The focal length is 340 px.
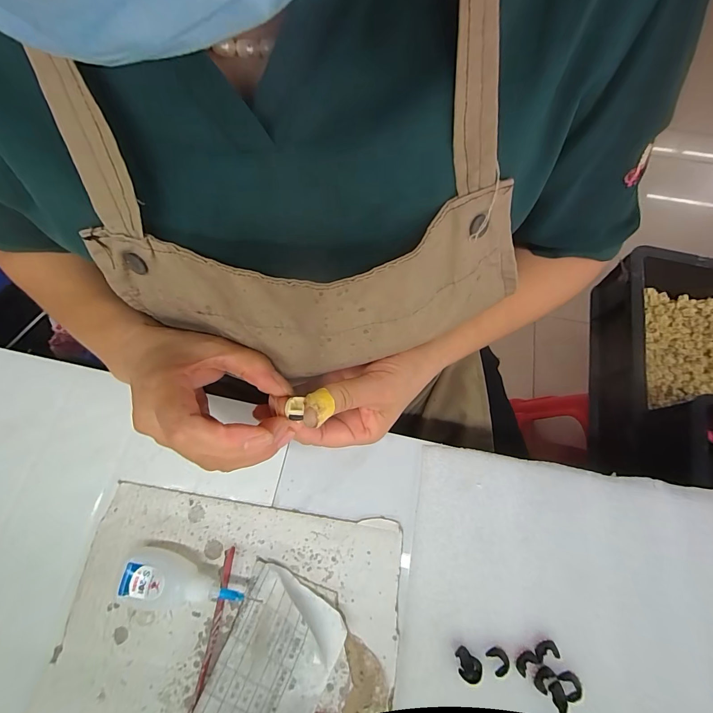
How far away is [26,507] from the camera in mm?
273

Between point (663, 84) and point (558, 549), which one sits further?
point (558, 549)

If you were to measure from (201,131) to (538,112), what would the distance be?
159 millimetres

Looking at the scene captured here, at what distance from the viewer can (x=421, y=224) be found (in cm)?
18.3

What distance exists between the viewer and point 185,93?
0.478ft

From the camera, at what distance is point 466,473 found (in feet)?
0.926

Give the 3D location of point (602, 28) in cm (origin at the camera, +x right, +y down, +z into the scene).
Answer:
(10.4, -13.9, 14.5)

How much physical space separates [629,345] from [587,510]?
1.232ft

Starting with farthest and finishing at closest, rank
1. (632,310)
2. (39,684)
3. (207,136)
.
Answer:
(632,310)
(39,684)
(207,136)

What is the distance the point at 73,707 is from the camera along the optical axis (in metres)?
0.233

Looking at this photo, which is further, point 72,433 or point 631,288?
point 631,288

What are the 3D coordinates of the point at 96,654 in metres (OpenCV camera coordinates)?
(-0.181, 0.208, 0.242)

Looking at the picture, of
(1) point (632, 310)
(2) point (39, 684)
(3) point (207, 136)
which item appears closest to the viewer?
(3) point (207, 136)

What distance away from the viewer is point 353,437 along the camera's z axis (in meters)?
0.241

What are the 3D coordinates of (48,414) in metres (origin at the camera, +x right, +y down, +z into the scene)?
(-0.264, 0.050, 0.297)

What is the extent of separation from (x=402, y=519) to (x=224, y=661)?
0.155m

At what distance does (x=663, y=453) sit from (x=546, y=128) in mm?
432

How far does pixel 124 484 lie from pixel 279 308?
21.4 cm

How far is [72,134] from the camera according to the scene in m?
0.146

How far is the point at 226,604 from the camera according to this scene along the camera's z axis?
9.99 inches

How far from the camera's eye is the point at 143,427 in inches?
7.64

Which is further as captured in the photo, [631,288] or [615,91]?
[631,288]

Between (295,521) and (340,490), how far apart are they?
0.042 meters
